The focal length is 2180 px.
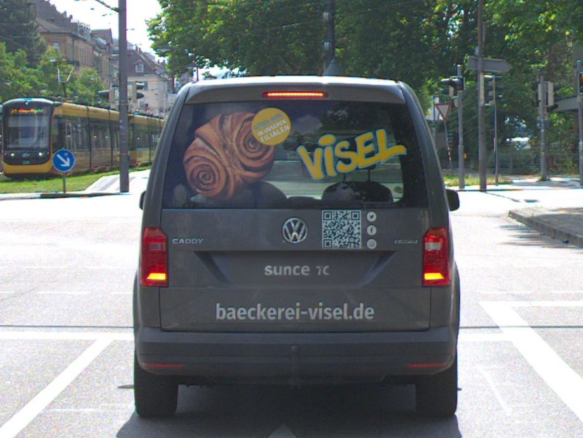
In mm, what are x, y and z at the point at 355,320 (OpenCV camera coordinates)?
(319, 508, 10985)

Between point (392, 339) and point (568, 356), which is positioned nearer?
point (392, 339)

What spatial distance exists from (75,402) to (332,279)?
2.23m

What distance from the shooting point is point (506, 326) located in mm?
17375

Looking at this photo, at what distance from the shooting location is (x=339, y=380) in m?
11.0

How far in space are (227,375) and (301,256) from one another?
2.30 feet

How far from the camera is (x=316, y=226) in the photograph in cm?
1100

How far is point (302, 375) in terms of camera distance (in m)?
10.9

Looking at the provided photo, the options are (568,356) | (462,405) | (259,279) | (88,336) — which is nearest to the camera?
(259,279)

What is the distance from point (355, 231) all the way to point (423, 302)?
0.49 metres

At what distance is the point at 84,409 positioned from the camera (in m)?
12.3

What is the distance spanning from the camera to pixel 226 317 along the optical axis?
11.0m

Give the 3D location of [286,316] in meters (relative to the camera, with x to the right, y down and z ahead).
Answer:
(-0.02, 0.49, 11.01)

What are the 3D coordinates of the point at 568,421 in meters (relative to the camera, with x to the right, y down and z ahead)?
(1.49, 1.08, 11.71)

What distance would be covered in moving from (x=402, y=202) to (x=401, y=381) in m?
0.92

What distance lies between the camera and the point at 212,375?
10979mm

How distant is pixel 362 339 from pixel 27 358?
4407mm

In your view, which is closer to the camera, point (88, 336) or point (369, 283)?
point (369, 283)

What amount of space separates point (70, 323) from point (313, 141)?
6.74 meters

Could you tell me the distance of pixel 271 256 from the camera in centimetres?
1104

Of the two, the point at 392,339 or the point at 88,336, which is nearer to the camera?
the point at 392,339

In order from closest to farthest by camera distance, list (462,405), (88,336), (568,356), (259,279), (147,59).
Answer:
(259,279) → (462,405) → (568,356) → (88,336) → (147,59)

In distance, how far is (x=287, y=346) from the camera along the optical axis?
10891 millimetres
